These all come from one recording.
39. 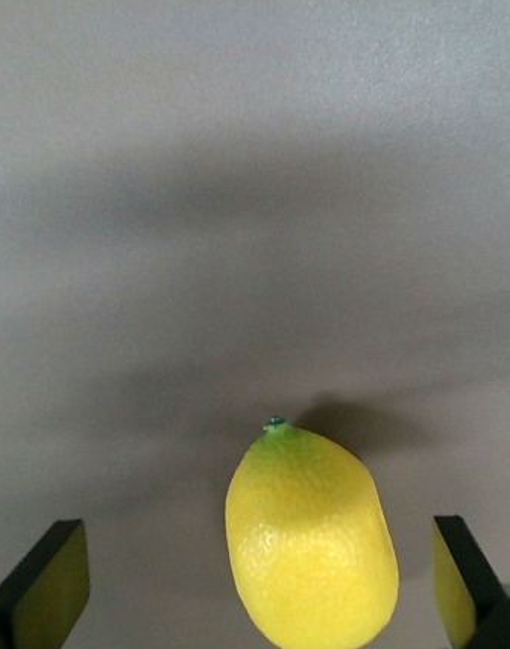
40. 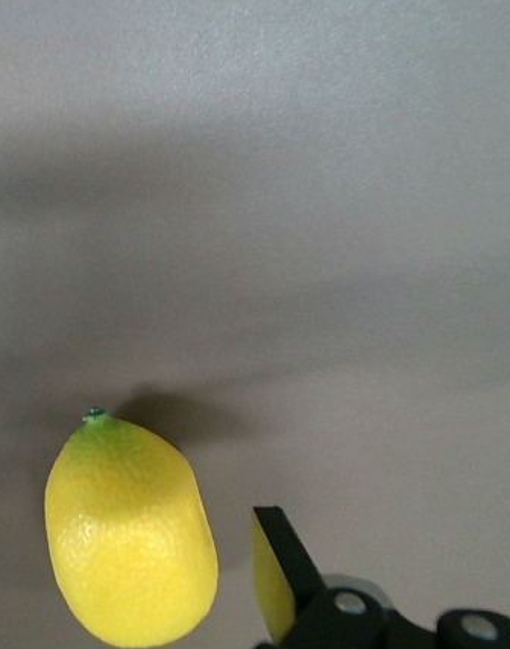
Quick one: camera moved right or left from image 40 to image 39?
left
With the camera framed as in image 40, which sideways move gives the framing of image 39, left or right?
left
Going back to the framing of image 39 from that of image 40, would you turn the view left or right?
left
